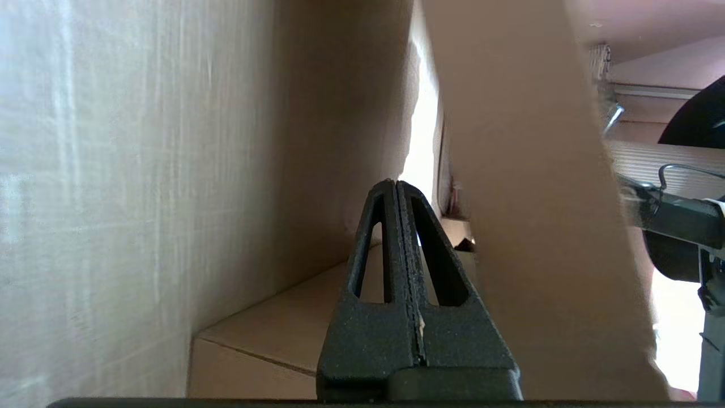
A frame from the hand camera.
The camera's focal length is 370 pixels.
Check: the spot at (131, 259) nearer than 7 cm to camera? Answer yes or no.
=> No.
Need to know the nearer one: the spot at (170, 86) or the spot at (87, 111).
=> The spot at (87, 111).
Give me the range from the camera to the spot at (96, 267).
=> 11.5 cm.
